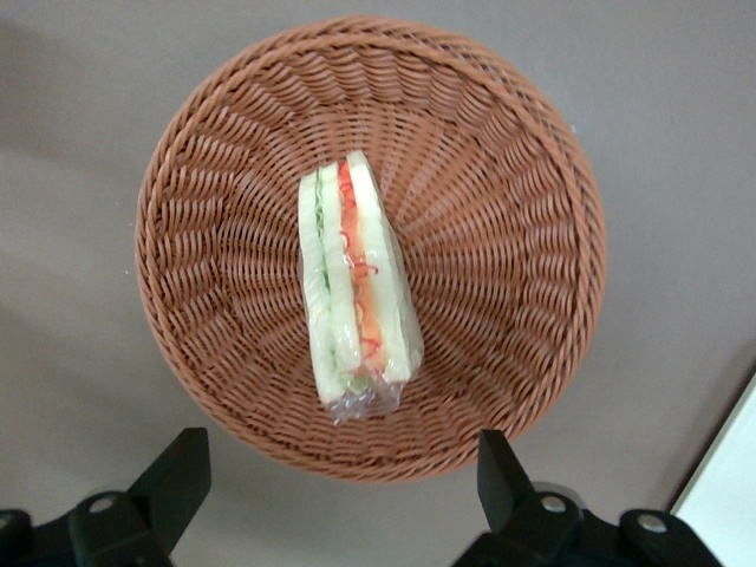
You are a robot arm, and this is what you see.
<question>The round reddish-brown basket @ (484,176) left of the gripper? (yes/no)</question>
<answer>no</answer>
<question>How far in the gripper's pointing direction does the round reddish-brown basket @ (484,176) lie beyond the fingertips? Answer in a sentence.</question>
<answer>Only counting the approach direction, the round reddish-brown basket @ (484,176) is forward of the fingertip plane by 15.5 cm.</answer>
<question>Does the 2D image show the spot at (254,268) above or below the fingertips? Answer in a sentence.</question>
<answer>The spot at (254,268) appears above the fingertips in the 2D image.</answer>
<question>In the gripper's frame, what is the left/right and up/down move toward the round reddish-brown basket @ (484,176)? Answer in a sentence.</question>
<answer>The sideways and vertical offset from the gripper's axis to the round reddish-brown basket @ (484,176) is 8.1 cm to the right and 10.2 cm up.</answer>
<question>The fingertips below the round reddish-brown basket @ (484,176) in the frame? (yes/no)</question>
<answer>Yes.</answer>
